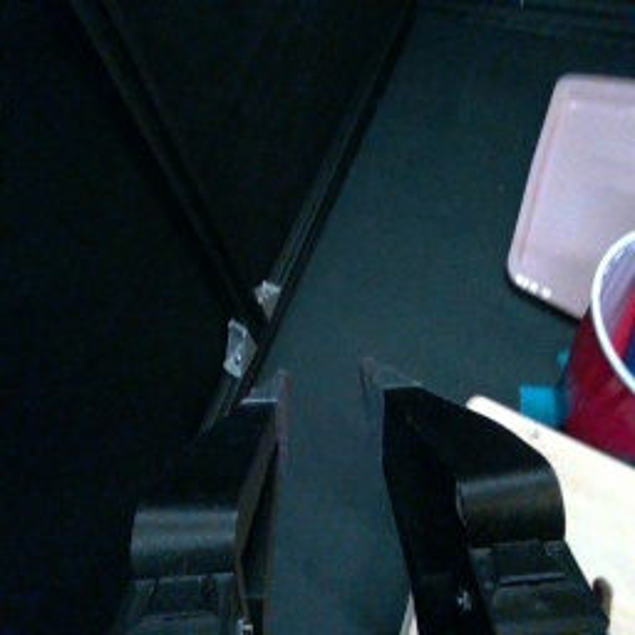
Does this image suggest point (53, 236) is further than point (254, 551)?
Yes

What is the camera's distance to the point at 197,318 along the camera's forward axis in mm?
329

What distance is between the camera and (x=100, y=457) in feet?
0.90

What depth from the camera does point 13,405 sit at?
21.3 centimetres

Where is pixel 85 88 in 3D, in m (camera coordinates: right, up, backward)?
(-0.124, 0.093, -0.203)

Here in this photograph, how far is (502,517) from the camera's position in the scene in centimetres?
7.1

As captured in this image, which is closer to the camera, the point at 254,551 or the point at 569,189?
the point at 254,551

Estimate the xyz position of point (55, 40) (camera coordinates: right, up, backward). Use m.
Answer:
(-0.128, 0.102, -0.185)

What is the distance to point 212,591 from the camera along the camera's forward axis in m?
0.07

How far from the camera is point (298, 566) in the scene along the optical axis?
0.32 metres

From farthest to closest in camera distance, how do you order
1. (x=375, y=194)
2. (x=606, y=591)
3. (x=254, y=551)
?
(x=375, y=194) > (x=606, y=591) > (x=254, y=551)

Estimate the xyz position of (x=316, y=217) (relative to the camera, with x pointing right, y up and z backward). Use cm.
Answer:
(-0.4, 9.0, -43.9)

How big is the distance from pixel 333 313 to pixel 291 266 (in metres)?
0.06

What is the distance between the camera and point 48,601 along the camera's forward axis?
0.27 meters

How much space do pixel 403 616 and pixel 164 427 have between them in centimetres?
22.2

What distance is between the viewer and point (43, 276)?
210mm

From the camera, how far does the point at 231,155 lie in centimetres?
32.6

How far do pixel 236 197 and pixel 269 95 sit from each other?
0.250 feet

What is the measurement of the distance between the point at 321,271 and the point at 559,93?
12.34 inches

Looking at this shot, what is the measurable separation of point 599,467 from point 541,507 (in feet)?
0.58

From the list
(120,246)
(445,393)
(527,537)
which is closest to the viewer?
(527,537)

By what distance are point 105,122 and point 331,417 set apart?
249 millimetres

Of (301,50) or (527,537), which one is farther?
(301,50)
